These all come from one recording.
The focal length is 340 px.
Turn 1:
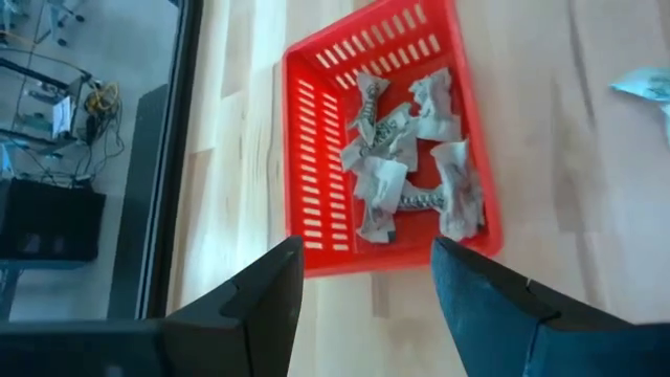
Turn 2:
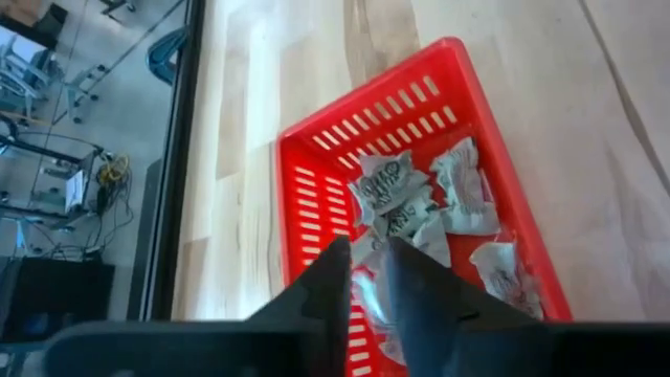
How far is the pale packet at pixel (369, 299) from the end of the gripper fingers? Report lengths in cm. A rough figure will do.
6 cm
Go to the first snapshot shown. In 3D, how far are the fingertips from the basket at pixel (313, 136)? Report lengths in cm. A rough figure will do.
13 cm
